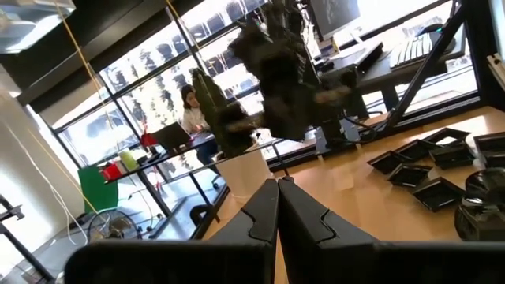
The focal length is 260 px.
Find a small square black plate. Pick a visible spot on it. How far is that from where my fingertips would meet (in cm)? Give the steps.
Where the fingertips would meet: pixel (278, 189), depth ≈ 11.0 cm
Small square black plate: pixel (437, 193), depth ≈ 40.9 cm
Ahead = object depth − fingertip depth = 40.9 − 11.0 = 29.9 cm
Right of the fingertips ≈ 28.5 cm
Down from the fingertips ≈ 6.0 cm
Straight-line distance = √(ahead² + right² + down²) = √(29.9² + 28.5² + 6.0²) = 41.7 cm
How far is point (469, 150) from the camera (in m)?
0.464
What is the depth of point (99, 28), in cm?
305.3
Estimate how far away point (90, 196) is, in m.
3.569
